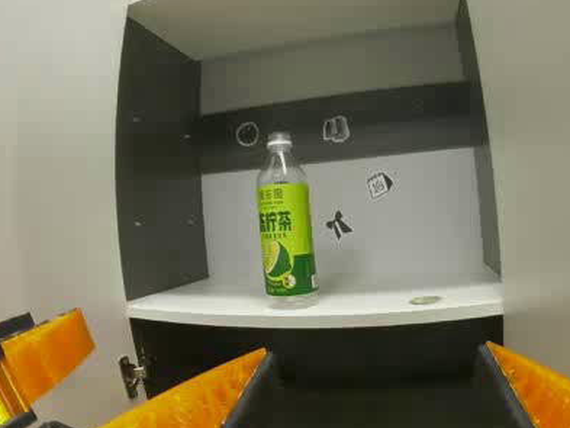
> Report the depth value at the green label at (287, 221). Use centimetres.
54.0
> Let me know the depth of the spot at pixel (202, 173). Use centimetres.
83.5
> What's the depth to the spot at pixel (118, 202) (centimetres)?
58.3
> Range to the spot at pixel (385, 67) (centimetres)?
71.0
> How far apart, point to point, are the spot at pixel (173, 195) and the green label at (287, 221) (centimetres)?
27.4
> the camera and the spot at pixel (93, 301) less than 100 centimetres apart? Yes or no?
yes
